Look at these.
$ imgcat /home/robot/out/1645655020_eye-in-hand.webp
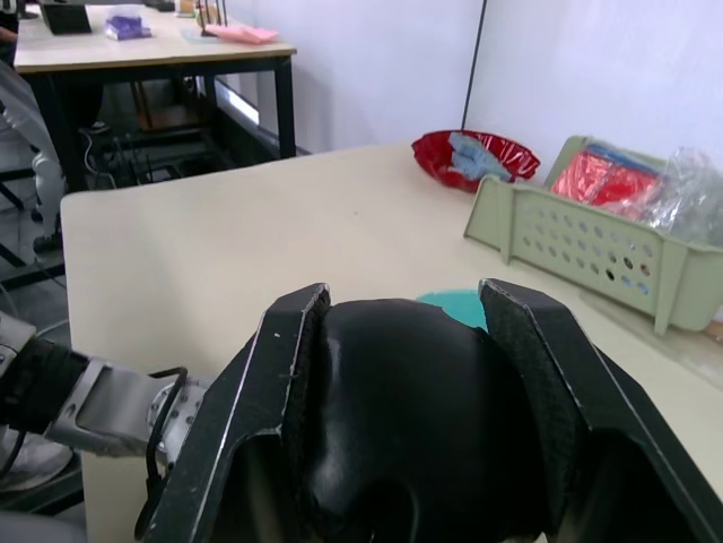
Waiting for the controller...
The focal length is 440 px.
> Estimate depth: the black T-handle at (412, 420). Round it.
That's 7 centimetres.
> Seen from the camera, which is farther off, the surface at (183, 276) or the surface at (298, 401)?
It's the surface at (183, 276).
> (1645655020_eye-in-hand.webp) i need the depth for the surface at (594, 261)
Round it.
About 54 centimetres from the camera.
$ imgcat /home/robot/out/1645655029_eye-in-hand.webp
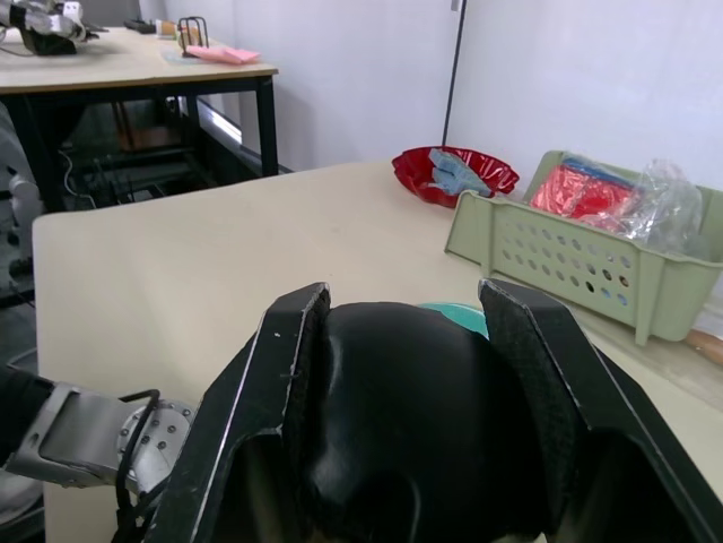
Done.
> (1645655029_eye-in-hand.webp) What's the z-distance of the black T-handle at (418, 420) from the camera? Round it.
It's 6 centimetres away.
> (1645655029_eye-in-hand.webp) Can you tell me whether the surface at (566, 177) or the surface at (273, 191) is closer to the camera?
The surface at (566, 177) sits closer.
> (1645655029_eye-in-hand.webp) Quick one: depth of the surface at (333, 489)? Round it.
6 centimetres.
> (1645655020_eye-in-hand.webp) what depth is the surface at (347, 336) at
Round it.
8 centimetres from the camera.
